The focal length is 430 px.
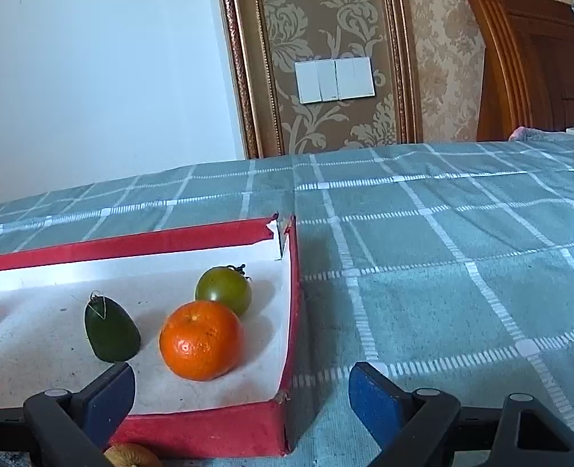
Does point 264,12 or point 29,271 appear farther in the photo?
point 264,12

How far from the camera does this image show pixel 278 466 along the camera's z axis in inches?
6.34

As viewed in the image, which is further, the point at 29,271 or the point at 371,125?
the point at 371,125

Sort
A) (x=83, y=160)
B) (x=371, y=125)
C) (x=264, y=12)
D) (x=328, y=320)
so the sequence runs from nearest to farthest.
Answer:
(x=328, y=320) < (x=264, y=12) < (x=83, y=160) < (x=371, y=125)

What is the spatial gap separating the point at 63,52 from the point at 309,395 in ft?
2.874

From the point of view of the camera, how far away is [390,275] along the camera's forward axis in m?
0.297

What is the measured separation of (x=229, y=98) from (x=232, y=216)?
20.26 inches

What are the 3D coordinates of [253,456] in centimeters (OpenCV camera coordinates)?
(-1.3, 9.5, 16.5)

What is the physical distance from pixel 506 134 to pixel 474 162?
0.517 meters

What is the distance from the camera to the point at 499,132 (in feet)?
3.176

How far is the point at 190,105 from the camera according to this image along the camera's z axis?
2.896 feet

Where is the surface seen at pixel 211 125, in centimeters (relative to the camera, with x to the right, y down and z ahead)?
(-16.1, -23.8, 91.0)

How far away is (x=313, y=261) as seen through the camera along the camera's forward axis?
329 mm

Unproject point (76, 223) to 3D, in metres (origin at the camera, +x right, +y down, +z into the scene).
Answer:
(-0.259, -0.016, 0.487)

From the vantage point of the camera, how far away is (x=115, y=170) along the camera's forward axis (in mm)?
883

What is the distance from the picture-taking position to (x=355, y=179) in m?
0.509

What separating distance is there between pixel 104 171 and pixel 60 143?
118 mm

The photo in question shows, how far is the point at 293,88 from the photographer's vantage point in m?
0.849

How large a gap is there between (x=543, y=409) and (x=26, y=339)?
0.998 feet

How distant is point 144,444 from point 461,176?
46.1 cm

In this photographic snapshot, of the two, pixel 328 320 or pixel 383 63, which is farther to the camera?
pixel 383 63

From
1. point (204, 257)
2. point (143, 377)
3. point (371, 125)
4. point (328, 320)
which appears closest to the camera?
point (143, 377)

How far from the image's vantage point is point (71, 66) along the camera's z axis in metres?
0.780
